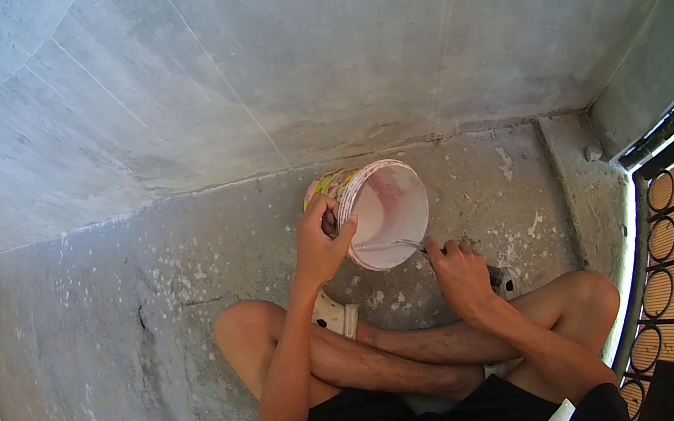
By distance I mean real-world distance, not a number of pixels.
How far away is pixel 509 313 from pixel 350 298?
332 millimetres

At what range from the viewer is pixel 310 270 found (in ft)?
1.263

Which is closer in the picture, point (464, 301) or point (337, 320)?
point (464, 301)

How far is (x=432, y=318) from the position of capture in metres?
0.540

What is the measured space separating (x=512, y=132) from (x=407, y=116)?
0.284 m

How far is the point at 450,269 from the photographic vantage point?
1.231 feet

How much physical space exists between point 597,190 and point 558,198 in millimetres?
113

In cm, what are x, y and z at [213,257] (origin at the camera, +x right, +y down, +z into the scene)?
(-30.2, 11.8, 66.6)

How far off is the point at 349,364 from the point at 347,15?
0.494 m

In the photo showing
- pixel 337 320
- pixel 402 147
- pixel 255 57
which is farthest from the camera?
pixel 402 147

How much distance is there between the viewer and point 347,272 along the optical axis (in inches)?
23.46

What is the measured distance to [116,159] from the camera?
0.493 metres

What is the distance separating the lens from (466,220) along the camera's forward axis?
0.566 metres

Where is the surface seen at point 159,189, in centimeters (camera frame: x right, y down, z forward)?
(-46.3, -4.7, 66.3)

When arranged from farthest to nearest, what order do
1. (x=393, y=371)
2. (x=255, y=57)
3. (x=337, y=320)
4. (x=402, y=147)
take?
1. (x=402, y=147)
2. (x=337, y=320)
3. (x=393, y=371)
4. (x=255, y=57)

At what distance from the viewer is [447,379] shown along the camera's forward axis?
425mm

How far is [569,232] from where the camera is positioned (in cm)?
50.4

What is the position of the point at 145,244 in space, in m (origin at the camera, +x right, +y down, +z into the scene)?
(-0.556, 0.108, 0.713)

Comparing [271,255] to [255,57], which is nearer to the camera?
[255,57]

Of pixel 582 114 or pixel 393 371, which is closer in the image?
pixel 393 371

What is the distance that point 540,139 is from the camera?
0.561 m

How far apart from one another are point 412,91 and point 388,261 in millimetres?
285

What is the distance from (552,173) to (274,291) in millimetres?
684
